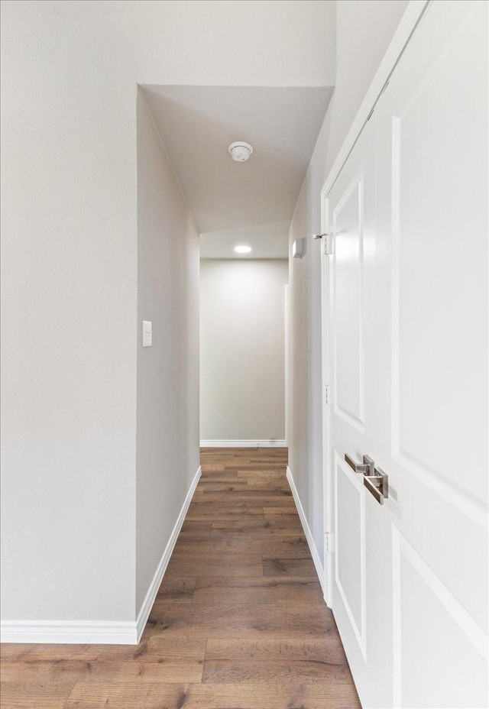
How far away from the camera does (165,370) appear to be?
2180 millimetres

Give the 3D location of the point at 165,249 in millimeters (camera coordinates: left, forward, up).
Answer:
(458, 2156, 608)

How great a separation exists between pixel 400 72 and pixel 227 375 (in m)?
4.06

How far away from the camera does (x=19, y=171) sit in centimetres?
159

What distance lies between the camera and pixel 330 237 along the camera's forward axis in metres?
1.72

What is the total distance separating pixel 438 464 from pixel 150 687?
4.53ft

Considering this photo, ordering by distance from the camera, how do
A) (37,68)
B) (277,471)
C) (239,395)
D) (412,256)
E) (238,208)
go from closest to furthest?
(412,256)
(37,68)
(238,208)
(277,471)
(239,395)

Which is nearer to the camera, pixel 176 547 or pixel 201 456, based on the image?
pixel 176 547

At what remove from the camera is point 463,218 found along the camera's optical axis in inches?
26.3

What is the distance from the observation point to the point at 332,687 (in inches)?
53.6

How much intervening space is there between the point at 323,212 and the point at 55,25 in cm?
139

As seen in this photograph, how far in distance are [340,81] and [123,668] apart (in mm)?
2523

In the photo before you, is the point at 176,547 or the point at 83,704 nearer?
the point at 83,704

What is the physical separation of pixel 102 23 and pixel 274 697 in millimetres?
2738

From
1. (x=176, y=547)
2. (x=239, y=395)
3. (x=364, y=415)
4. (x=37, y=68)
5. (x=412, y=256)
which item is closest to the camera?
(x=412, y=256)

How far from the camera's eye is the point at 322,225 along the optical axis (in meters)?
1.84

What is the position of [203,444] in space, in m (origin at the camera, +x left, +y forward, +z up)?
(0.53, 4.80, -1.16)

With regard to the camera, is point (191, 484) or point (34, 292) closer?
point (34, 292)

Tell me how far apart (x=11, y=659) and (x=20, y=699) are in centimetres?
22

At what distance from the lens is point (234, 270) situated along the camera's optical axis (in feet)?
15.8

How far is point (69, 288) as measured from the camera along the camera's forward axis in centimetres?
160

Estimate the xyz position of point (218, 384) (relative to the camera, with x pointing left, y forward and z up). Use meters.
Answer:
(0.33, 4.81, -0.39)

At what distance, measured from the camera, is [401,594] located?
943 mm
